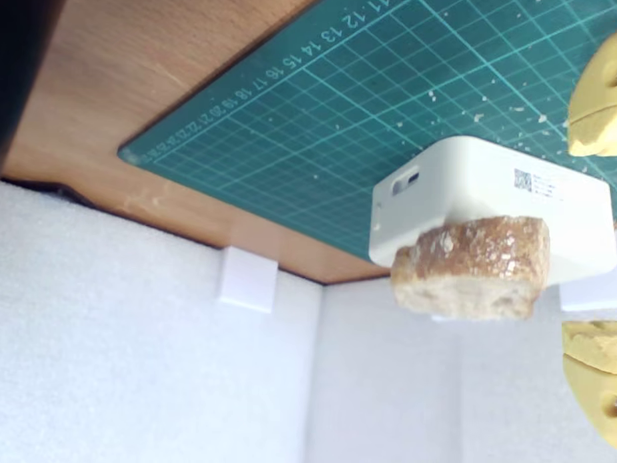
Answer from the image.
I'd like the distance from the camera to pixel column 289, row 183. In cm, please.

That's 40.1 cm.

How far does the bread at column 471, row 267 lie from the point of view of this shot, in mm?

It's about 263 mm away.

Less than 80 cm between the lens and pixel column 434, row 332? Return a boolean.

True

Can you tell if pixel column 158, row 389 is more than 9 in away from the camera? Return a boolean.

True

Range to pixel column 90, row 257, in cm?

About 48.7 cm.

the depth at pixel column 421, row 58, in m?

That's 0.254 m.

